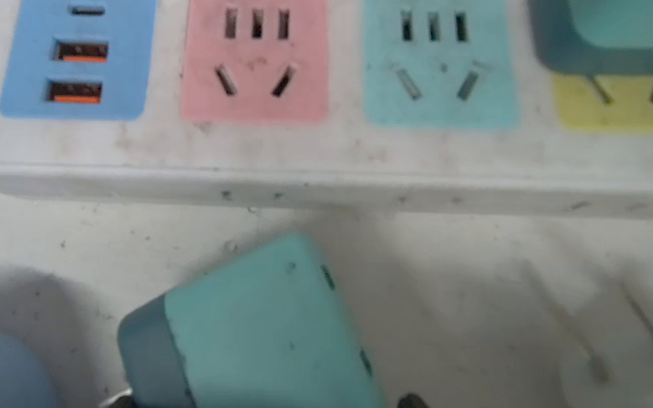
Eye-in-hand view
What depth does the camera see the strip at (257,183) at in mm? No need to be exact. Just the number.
96
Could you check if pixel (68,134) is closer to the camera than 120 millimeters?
Yes
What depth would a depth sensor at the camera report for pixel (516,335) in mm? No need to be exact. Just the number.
123
